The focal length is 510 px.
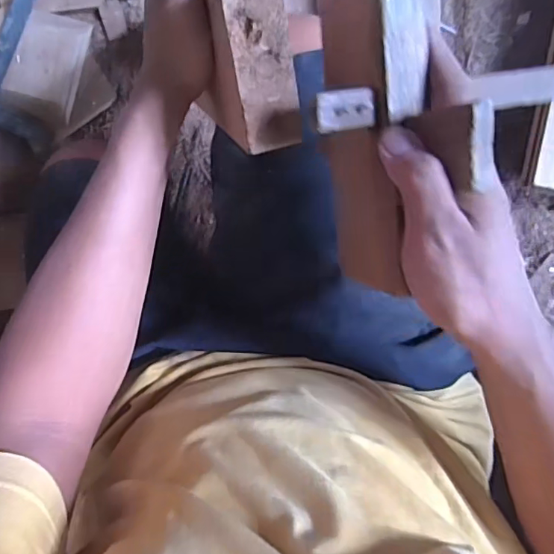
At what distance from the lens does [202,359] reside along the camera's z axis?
0.442m

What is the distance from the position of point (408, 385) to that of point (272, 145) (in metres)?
0.237

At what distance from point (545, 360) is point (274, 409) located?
158mm

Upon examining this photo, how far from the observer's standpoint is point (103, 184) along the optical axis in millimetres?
334

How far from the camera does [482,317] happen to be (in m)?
0.284

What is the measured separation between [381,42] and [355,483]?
0.803 feet

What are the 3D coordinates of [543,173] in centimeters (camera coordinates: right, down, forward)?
(33.0, -13.9, 70.1)

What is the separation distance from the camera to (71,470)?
1.115ft

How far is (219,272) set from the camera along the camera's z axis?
0.497m

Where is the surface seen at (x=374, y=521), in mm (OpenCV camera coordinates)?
(47, 125, 299)

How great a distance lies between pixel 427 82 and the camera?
28.9 centimetres

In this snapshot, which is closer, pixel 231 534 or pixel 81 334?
pixel 231 534

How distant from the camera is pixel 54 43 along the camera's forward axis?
0.614 meters

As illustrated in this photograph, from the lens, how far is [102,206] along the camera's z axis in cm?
33.5

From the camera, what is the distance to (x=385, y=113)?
28.4 cm

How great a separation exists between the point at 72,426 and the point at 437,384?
0.279 meters

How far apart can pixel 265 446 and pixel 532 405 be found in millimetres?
147

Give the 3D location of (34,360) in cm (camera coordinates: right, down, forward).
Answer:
(-16.0, 5.4, 31.9)

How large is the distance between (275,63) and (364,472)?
244 millimetres
